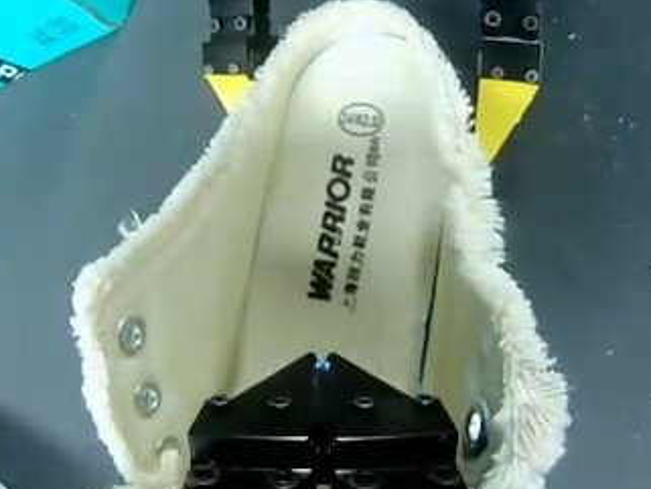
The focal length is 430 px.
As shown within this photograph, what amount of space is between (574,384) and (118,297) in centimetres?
15.0

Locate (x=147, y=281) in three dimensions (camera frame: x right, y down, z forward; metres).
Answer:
(-0.041, 0.009, 0.093)

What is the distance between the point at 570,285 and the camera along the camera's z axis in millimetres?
138

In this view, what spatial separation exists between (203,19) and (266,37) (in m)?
0.090

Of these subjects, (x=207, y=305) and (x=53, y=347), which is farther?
(x=53, y=347)

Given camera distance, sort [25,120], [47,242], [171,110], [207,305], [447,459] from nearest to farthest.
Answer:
1. [447,459]
2. [207,305]
3. [171,110]
4. [47,242]
5. [25,120]

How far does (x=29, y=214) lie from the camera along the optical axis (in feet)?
0.797

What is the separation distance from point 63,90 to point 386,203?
0.251 meters

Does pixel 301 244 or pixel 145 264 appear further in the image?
pixel 301 244

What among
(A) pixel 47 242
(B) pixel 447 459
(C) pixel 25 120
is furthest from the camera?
(C) pixel 25 120

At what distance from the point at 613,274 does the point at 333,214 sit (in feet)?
0.349

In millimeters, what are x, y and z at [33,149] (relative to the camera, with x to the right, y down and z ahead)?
(-210, -64, 251)

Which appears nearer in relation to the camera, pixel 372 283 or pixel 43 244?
pixel 372 283

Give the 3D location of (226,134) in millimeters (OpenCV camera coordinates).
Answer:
(-29, -31, 119)

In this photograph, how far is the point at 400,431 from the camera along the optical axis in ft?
0.244

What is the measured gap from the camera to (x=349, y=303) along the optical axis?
13.5 centimetres

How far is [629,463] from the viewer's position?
0.396 ft

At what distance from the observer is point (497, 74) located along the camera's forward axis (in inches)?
4.59

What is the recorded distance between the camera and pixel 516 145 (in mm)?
150

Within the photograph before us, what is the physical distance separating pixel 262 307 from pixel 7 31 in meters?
0.281

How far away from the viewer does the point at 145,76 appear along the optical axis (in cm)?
21.8

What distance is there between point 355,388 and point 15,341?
0.271 meters

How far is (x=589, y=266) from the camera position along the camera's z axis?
136 mm
